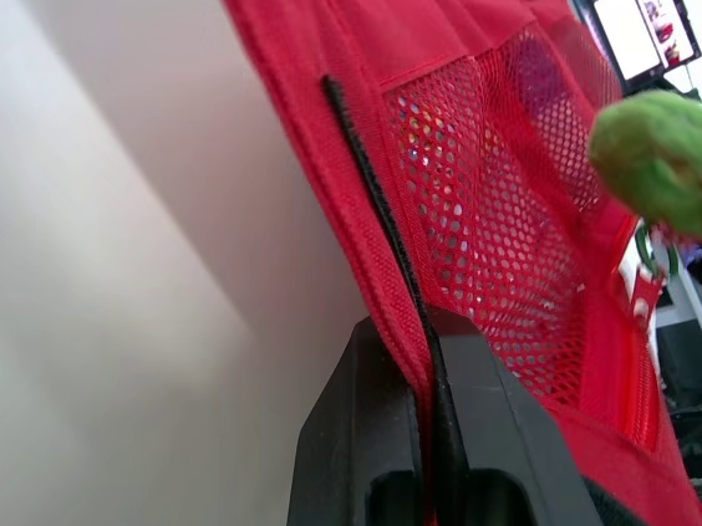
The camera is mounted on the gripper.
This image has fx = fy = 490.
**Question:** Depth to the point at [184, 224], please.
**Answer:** 94 millimeters.

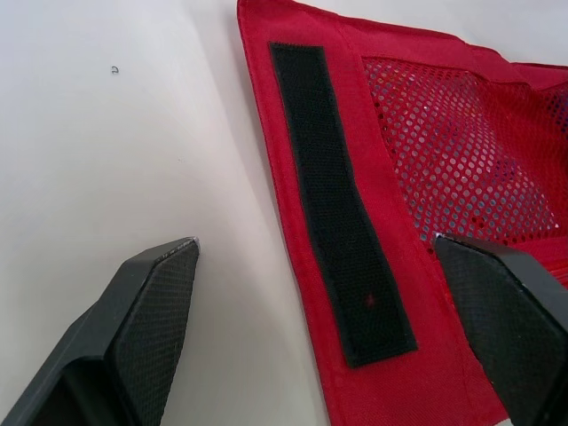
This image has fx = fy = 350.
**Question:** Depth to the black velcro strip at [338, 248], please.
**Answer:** 109 millimeters.

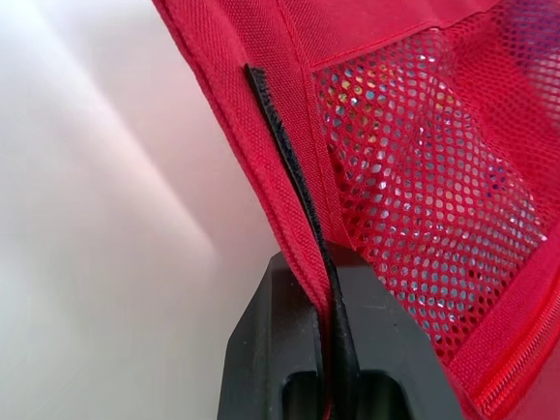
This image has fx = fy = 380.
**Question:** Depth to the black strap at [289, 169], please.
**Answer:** 72 millimeters.

